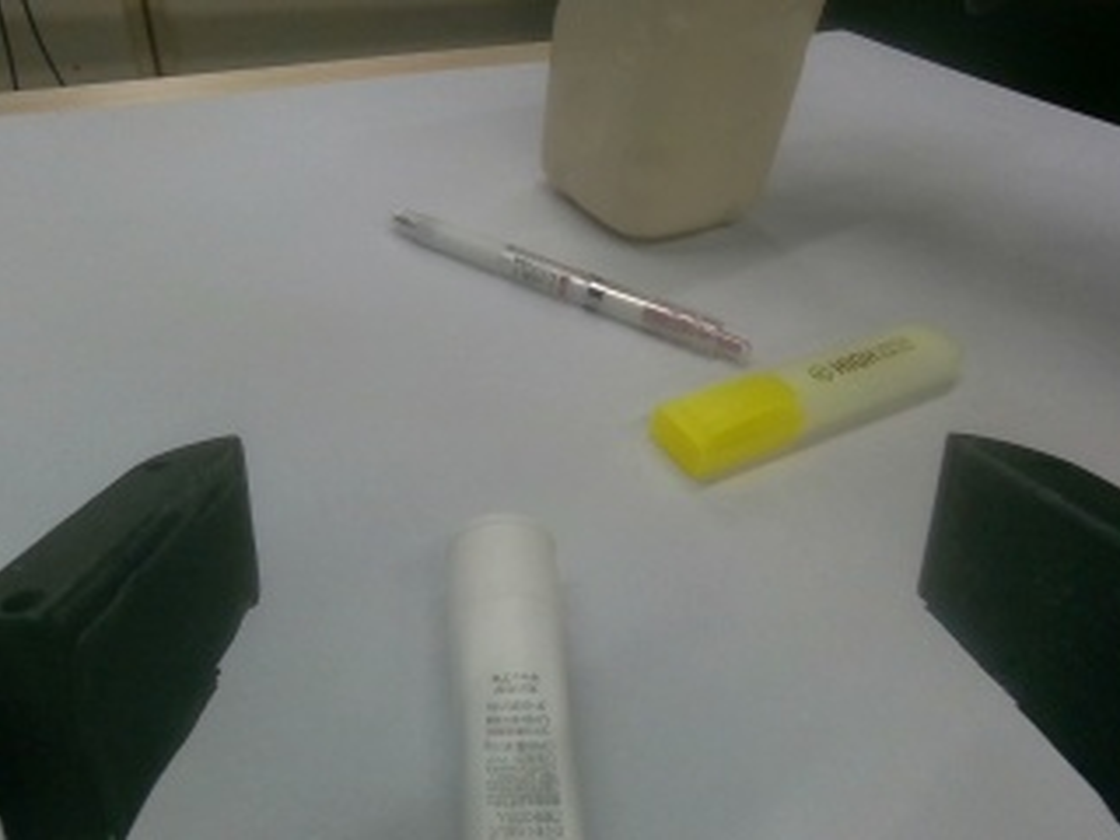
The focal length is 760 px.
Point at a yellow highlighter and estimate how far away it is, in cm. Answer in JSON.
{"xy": [747, 418], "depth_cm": 21.8}
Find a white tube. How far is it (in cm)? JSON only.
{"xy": [505, 582], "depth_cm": 15.3}
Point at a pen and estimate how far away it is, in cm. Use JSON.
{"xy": [670, 323], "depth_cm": 26.3}
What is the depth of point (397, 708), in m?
0.158
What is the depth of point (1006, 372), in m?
0.273
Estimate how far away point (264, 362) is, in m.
0.237
